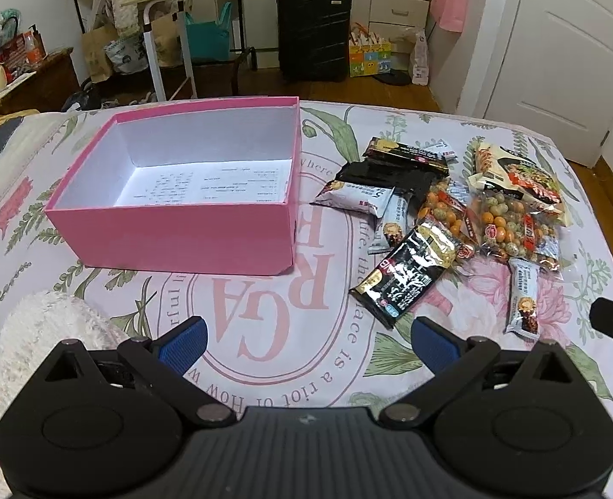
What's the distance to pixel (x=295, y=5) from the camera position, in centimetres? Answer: Pixel (x=295, y=5) sits about 120.9 cm away.
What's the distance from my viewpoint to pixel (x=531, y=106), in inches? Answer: Around 44.7 in.
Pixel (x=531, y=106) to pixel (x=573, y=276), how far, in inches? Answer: That's roughly 50.0 in.
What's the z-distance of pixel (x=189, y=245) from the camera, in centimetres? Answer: 31.0 cm.
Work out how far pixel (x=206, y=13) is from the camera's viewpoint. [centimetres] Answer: 138.5 cm.
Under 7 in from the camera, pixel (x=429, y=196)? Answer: Nope.
